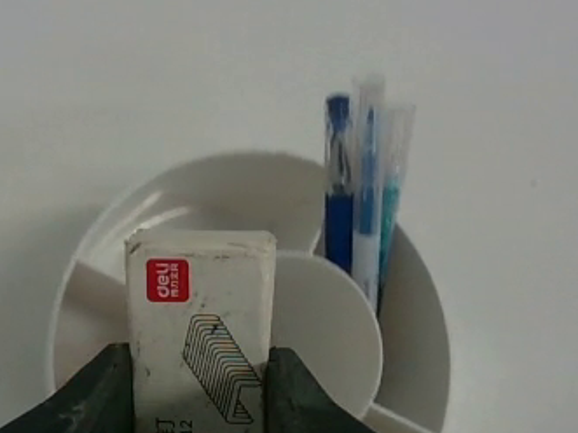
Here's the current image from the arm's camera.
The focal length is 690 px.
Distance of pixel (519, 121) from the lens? 423 mm
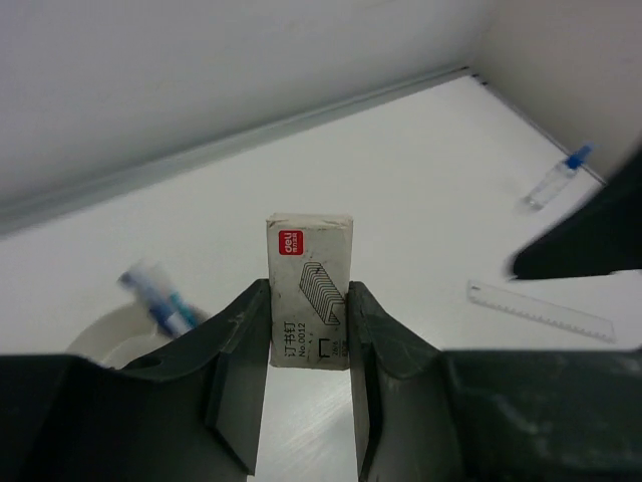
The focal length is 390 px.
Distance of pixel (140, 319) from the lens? 339 mm
